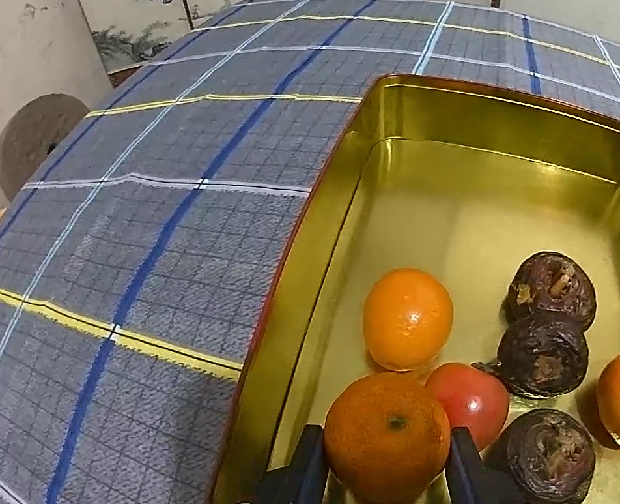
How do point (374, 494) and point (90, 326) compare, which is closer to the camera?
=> Between point (90, 326) and point (374, 494), the nearer to the camera turns out to be point (374, 494).
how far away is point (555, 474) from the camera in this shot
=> The depth at point (555, 474) is 9 cm.
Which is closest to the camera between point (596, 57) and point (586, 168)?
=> Of point (596, 57) and point (586, 168), the one in front from the camera's view is point (586, 168).
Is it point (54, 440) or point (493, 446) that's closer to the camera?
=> Of point (493, 446) and point (54, 440), the one nearer the lens is point (493, 446).
